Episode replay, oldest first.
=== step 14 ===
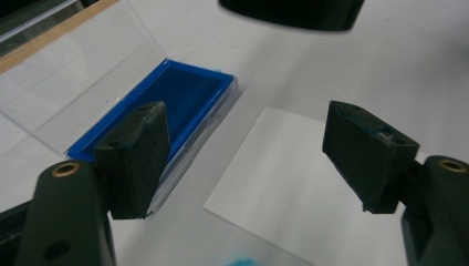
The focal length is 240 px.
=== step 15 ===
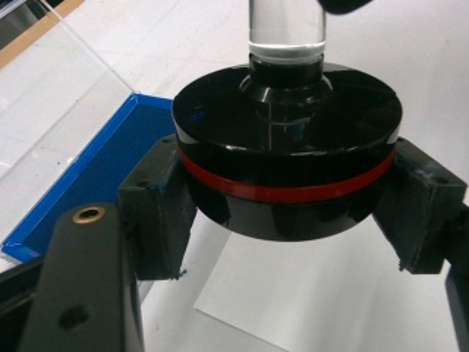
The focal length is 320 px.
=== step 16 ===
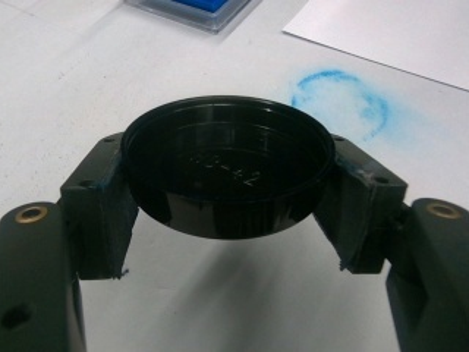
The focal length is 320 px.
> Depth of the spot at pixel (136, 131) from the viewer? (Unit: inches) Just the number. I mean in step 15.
8.9
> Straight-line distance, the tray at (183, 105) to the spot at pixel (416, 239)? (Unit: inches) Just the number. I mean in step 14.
7.3
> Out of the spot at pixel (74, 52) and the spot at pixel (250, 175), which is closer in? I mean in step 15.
spot at pixel (250, 175)
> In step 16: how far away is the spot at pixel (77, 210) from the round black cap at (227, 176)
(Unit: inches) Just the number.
1.6
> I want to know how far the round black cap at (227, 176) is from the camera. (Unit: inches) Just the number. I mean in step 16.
3.5
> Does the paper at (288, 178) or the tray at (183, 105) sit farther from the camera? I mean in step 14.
tray
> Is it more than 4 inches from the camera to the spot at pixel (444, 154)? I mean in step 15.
yes
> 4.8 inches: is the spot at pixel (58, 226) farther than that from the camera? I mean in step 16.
no
